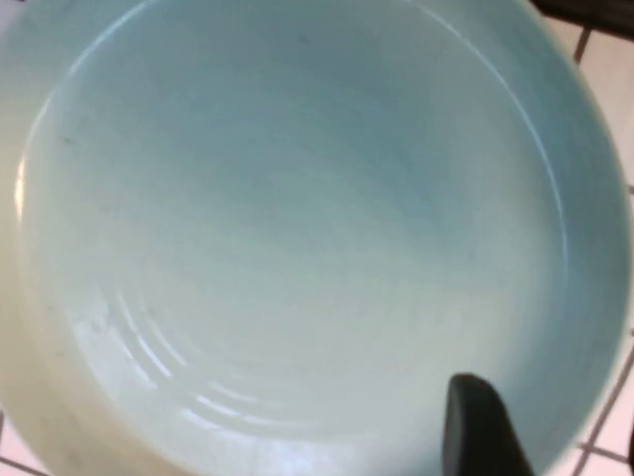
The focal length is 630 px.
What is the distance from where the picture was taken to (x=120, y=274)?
0.247m

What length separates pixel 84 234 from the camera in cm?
24.6

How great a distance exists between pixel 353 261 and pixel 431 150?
5.0cm

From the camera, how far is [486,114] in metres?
0.219

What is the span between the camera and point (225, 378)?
25.1 cm

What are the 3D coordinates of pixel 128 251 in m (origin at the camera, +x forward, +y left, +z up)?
(0.245, 0.073, -0.005)

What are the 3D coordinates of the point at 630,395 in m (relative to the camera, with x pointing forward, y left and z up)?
(0.244, -0.119, -0.060)

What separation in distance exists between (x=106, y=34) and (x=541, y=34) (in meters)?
0.148

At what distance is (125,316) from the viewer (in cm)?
25.1

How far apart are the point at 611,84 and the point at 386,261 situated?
9.9 centimetres

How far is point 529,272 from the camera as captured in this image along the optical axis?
0.747 ft

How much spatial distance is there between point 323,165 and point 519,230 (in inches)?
2.89

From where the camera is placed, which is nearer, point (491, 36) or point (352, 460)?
point (491, 36)

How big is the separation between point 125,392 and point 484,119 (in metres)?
0.174

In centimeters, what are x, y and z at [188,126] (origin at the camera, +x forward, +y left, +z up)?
(23.1, 4.7, 4.1)

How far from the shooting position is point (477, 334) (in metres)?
0.234

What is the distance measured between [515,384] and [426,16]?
0.134 meters

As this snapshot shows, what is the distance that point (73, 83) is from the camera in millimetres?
233

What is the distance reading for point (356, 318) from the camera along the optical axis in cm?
24.1
